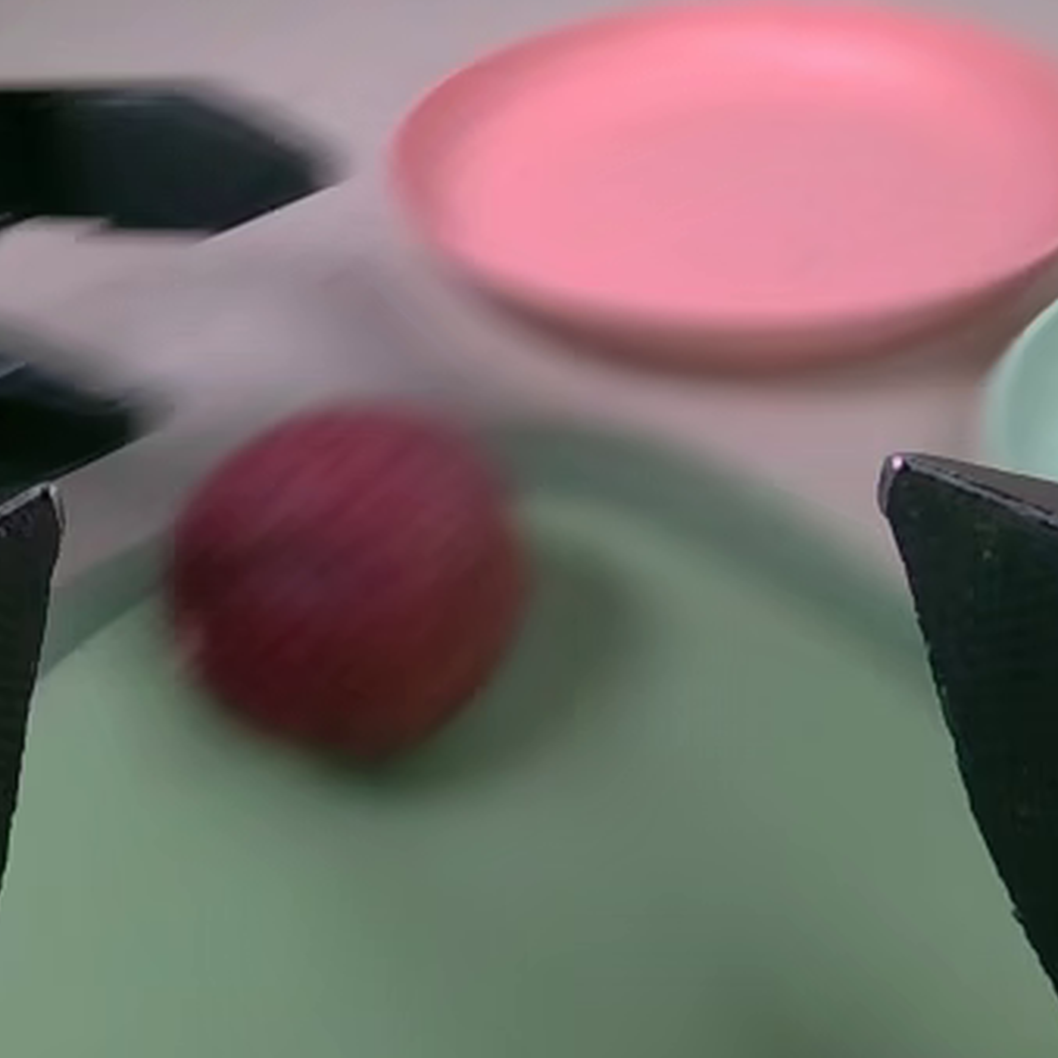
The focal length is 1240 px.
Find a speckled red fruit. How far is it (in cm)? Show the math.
Pixel: (351, 569)
Endpoints: (226, 703), (478, 451)
Size in the image = sqrt((478 - 226)^2 + (703 - 451)^2) = 356 px
Real size: about 5.8 cm
Distance = focal length * real size / size in the image = 1240 * 5.8 / 356 = 20.2 cm
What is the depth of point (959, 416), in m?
0.26
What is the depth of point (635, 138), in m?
0.39
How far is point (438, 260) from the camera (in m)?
0.35
